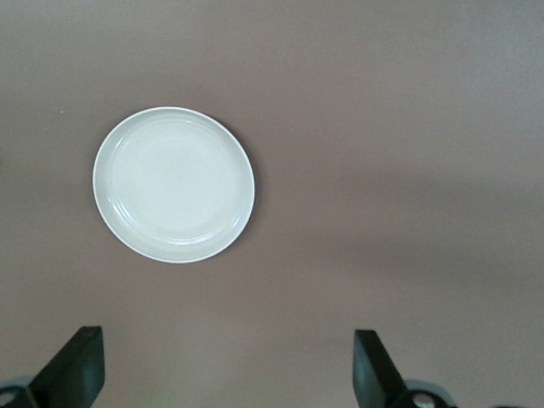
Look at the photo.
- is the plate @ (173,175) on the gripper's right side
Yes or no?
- no
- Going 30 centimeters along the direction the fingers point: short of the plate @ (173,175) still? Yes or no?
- yes
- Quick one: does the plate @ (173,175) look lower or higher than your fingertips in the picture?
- higher
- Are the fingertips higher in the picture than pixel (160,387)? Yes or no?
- yes
